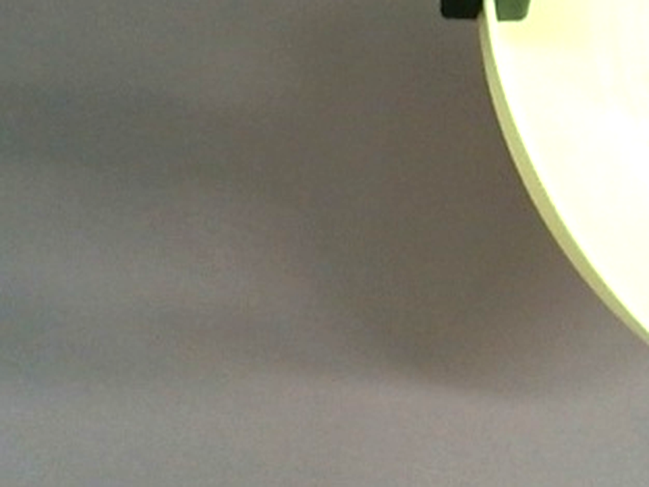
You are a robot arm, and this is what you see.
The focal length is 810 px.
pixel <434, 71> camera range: 37.8 centimeters
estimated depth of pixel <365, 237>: 35.4 centimeters
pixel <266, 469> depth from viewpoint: 32.5 centimeters
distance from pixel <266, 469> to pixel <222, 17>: 20.8 centimeters
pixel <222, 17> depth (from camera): 38.8 centimeters
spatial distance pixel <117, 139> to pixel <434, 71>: 14.7 centimeters
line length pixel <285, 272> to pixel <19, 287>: 10.9 centimeters
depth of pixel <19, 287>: 35.0 centimeters
